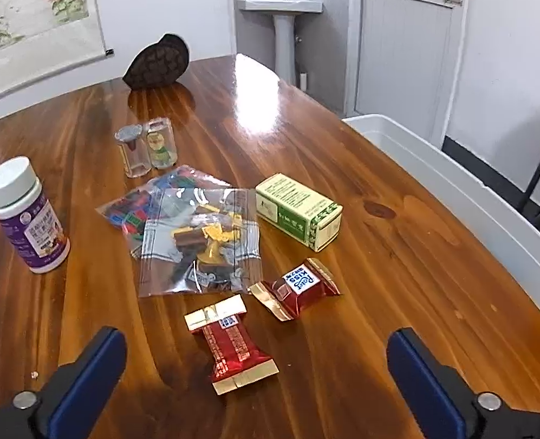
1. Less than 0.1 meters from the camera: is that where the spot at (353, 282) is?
nope
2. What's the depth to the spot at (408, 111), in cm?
Its depth is about 167.2 centimeters.
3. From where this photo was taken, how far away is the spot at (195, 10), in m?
Somewhere near 1.381 meters.
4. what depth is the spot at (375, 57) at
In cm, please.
Estimated at 174.5 centimeters.
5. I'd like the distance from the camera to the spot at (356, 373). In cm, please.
Somewhere near 18.9 centimeters.
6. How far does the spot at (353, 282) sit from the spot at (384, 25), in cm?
Somewhere around 183.2 centimeters.
